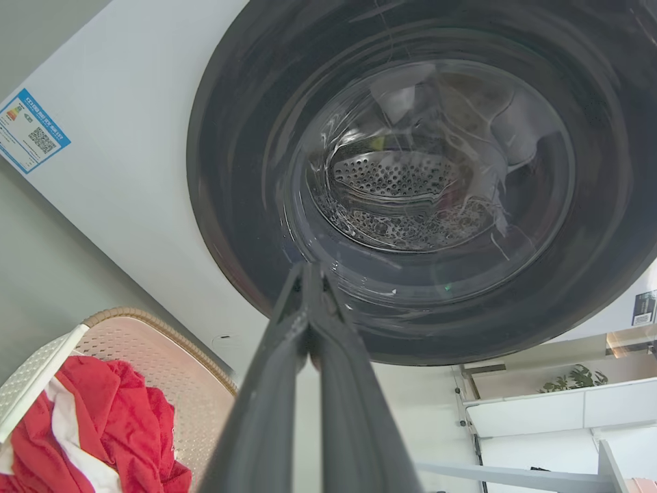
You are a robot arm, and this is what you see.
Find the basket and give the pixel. [155, 350]
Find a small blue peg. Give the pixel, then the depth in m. Small blue peg not found.
